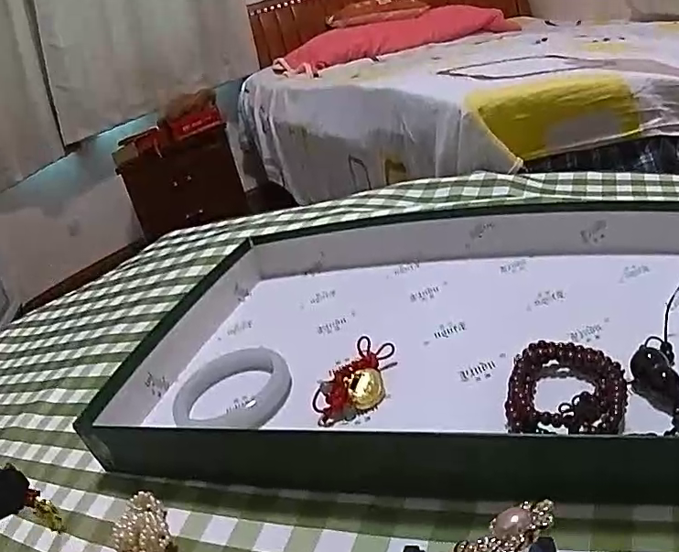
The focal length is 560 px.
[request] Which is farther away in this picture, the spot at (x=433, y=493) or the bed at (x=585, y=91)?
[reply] The bed at (x=585, y=91).
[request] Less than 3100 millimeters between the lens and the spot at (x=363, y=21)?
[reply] Yes.
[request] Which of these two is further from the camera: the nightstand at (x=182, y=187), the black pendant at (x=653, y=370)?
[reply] The nightstand.
